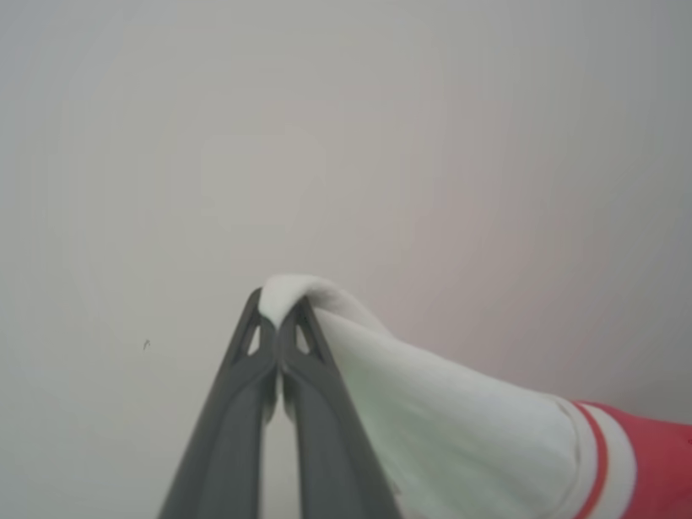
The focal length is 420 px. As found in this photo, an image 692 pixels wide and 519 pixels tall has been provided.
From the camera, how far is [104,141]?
308mm

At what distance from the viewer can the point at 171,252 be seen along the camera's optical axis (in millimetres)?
295

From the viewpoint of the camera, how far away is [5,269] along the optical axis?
0.260m

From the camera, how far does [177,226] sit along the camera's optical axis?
0.300m

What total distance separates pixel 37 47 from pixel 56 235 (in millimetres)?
160

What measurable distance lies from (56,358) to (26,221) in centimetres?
10.4

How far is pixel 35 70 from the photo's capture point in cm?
28.8

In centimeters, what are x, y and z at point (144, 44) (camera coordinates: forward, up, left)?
(31.3, 18.1, 16.7)

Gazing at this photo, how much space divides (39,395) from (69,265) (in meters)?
0.108

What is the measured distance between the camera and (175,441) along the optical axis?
0.330 meters

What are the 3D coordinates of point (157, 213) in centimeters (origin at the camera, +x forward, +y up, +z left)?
(29.5, 3.4, 14.2)

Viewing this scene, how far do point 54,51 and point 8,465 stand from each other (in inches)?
13.55

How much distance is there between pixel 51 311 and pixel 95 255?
0.171 feet

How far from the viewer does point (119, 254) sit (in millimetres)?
282

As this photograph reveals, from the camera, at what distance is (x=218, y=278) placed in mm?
303

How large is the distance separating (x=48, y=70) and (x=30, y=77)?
0.015 metres

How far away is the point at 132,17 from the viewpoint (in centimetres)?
30.6

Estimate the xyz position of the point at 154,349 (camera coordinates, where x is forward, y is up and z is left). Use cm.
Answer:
(29.9, -6.8, 14.4)
